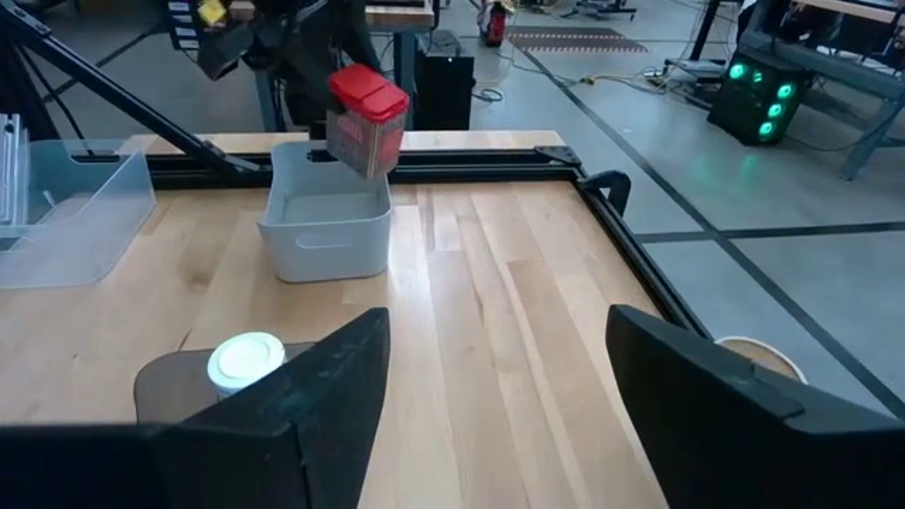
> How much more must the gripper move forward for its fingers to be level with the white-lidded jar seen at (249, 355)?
approx. 0.145 m
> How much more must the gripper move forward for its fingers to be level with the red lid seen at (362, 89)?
approx. 0.319 m
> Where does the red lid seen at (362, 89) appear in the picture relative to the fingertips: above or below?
above
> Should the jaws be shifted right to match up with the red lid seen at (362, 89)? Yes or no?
no
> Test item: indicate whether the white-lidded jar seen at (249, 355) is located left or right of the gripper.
left
